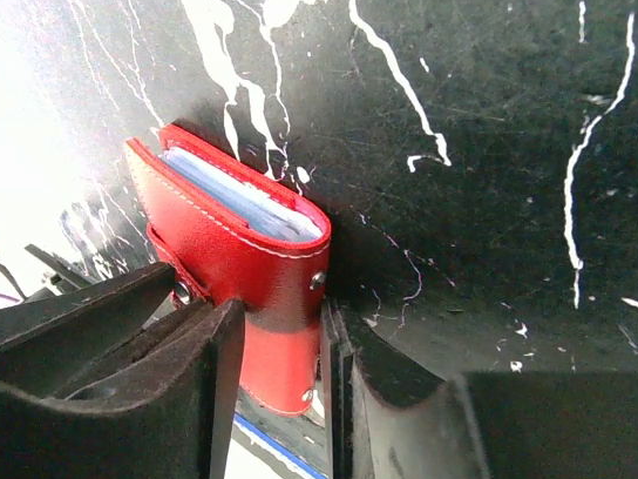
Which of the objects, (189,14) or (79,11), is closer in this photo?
(189,14)

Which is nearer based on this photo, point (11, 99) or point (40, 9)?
point (40, 9)

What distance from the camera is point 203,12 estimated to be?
0.11 meters

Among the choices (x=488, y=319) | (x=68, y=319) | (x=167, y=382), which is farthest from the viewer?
(x=68, y=319)

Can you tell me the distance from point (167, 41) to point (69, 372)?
0.343 ft

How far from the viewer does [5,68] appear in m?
0.22

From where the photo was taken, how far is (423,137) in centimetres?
9.4

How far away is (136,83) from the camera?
152 mm

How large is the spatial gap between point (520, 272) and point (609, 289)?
0.02 meters

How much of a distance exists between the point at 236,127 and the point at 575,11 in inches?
3.47

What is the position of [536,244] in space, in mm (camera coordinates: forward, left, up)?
(91, -43, -1)

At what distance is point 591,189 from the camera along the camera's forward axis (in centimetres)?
7.9

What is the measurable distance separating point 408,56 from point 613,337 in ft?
0.22

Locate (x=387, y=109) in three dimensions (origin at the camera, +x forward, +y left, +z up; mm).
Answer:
(96, -14, 27)

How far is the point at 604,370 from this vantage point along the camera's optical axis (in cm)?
9.8

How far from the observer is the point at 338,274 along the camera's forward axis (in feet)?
0.46

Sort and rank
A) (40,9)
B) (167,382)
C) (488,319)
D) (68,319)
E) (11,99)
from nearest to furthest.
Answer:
(167,382) < (488,319) < (68,319) < (40,9) < (11,99)

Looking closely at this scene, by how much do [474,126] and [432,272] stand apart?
1.60 inches

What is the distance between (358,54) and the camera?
9.3 cm

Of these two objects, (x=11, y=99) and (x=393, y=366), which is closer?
(x=393, y=366)

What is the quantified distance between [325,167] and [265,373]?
0.290 ft

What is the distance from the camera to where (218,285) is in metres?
0.15

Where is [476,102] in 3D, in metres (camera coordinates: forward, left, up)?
(0.083, -0.028, 0.024)
